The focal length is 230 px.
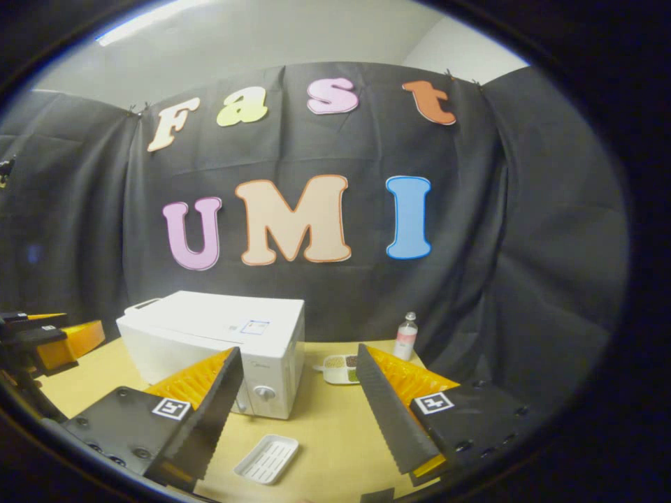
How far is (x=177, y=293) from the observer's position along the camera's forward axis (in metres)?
0.56

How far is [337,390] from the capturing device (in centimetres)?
47.4

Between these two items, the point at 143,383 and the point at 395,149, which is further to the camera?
the point at 395,149

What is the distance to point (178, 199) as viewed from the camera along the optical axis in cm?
65.8

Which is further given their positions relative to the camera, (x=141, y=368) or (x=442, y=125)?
(x=442, y=125)

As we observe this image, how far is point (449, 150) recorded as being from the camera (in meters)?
0.66

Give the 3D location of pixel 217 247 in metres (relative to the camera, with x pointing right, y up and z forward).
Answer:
(-0.398, 0.017, 0.689)

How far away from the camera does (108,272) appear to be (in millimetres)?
556

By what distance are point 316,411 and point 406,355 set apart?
0.32 meters

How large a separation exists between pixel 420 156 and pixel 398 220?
0.27 m

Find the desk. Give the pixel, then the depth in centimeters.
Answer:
(329, 426), 34.1 centimeters

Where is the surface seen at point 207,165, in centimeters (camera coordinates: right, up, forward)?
(-43.9, 35.9, 64.9)

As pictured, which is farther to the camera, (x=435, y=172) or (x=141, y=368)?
(x=435, y=172)

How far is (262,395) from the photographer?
31.2 centimetres

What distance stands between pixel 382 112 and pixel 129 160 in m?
1.08

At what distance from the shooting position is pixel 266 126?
0.64 meters

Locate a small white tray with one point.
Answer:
[267,460]

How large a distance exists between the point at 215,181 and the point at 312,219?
14.65 inches

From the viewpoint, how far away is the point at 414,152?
659mm
